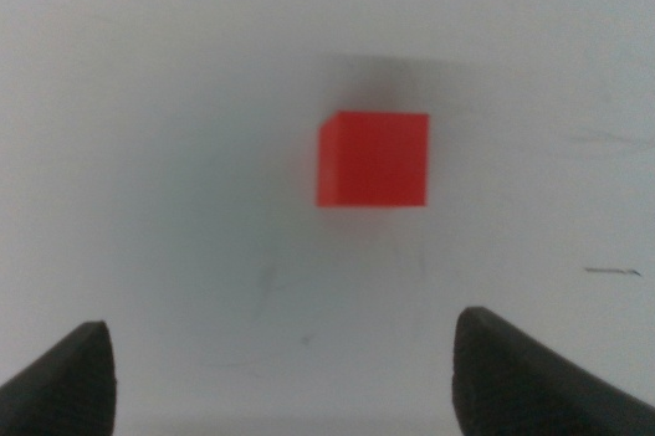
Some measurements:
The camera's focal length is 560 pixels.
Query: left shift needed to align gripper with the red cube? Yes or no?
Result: No
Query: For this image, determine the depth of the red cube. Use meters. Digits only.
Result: 0.275
